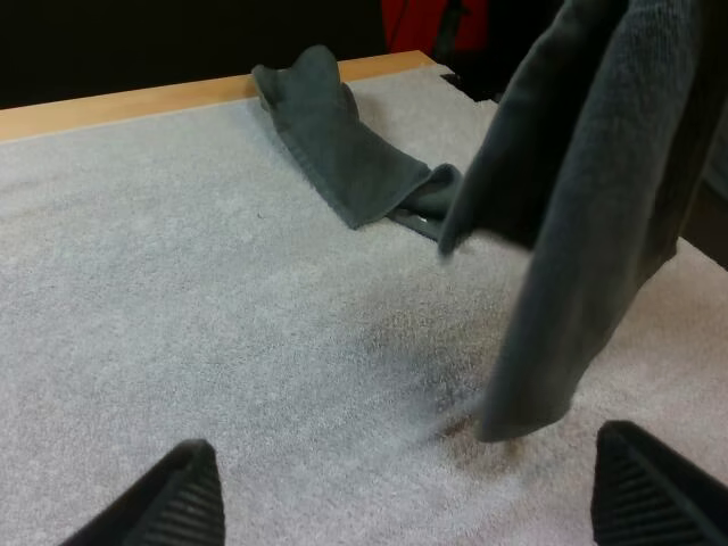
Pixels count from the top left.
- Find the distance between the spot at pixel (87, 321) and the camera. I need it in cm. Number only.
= 39.3
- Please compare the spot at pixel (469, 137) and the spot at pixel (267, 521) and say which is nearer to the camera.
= spot at pixel (267, 521)
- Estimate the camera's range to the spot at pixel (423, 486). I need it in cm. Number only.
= 36.4
